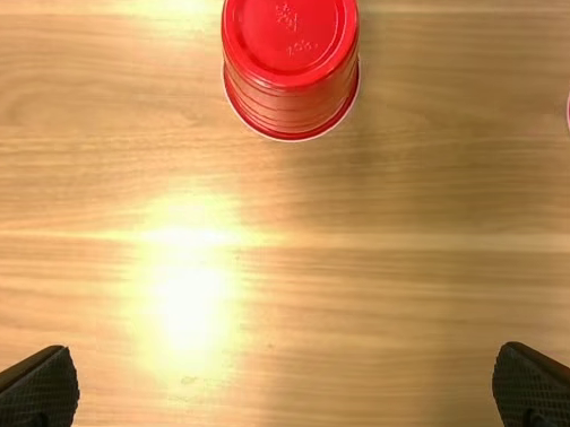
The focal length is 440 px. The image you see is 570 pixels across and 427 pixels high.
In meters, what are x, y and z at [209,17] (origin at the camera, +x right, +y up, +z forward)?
(-0.052, 0.136, 0.308)

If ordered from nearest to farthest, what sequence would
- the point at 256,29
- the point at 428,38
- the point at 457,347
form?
the point at 256,29 → the point at 428,38 → the point at 457,347

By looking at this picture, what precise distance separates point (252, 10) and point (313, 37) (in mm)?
30

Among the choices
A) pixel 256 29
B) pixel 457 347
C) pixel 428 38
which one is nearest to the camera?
pixel 256 29

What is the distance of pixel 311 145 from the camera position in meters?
0.316

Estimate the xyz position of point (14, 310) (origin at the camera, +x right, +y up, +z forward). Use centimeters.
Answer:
(-20.6, -7.4, 33.0)

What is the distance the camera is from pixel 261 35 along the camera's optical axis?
0.201m

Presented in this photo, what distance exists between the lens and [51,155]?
1.046 feet

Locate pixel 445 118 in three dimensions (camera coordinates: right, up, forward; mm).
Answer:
(113, 67, 313)

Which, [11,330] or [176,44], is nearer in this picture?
[176,44]

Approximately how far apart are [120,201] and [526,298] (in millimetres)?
307

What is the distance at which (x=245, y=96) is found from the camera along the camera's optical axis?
242 mm

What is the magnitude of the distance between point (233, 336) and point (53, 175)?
0.582ft

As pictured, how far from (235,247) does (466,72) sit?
20.5 centimetres

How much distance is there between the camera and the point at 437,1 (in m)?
0.305

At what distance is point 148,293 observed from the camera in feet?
1.075

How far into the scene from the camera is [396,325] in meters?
0.328

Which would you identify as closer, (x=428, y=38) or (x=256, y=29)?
(x=256, y=29)

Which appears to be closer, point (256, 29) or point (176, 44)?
point (256, 29)

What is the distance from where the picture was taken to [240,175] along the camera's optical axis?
0.319m

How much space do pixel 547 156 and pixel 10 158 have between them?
15.26 inches

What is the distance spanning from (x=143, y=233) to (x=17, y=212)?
9.5cm

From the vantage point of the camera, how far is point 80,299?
0.329 meters
